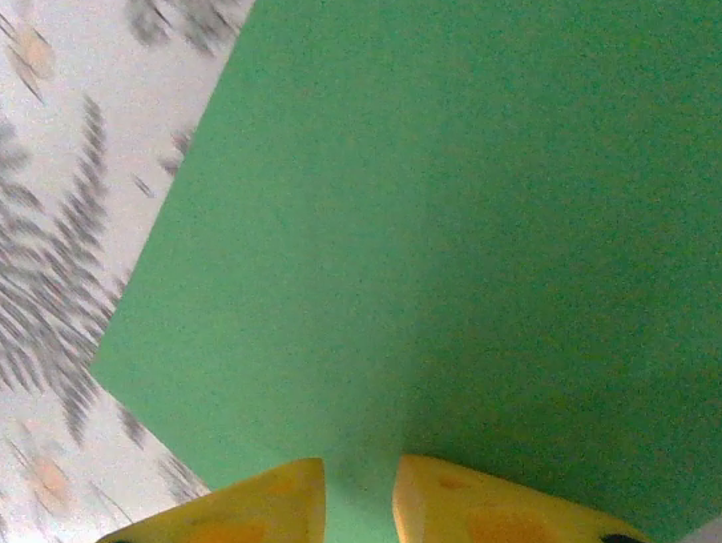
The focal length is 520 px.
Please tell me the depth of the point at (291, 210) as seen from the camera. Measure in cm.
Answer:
8.6 centimetres.
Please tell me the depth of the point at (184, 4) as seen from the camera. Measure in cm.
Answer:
8.5 centimetres.
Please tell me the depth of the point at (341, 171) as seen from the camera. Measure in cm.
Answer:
8.1 centimetres.
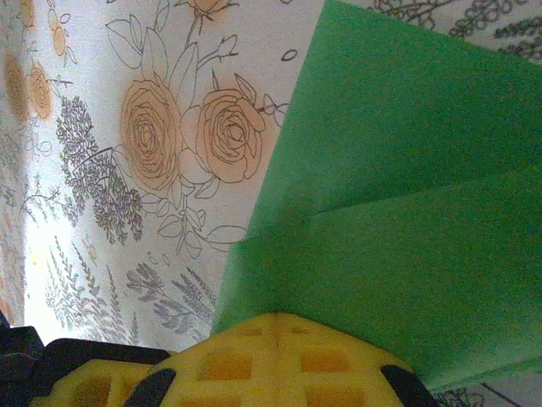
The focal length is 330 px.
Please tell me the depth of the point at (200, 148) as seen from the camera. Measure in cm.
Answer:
10.1 centimetres.
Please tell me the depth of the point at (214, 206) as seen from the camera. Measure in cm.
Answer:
10.2 centimetres.
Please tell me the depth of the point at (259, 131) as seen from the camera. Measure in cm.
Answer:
8.5 centimetres.
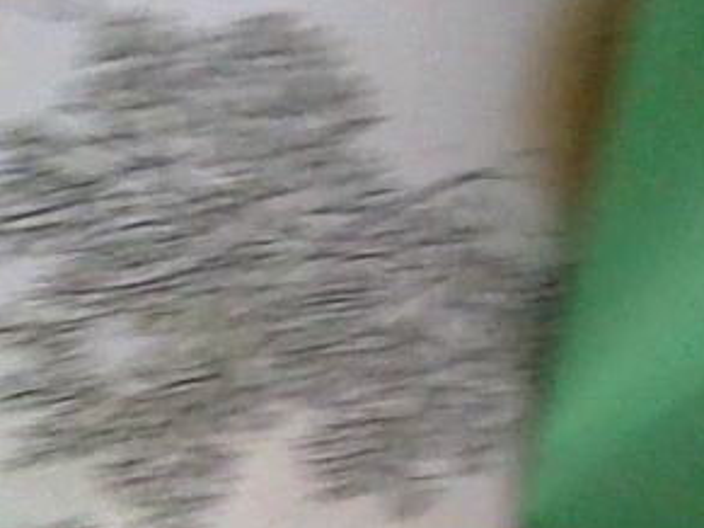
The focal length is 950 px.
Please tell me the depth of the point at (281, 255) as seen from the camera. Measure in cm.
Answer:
11.2 centimetres.
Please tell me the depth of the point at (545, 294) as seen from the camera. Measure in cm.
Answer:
13.4 centimetres.
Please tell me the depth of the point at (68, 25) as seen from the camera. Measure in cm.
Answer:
9.6 centimetres.
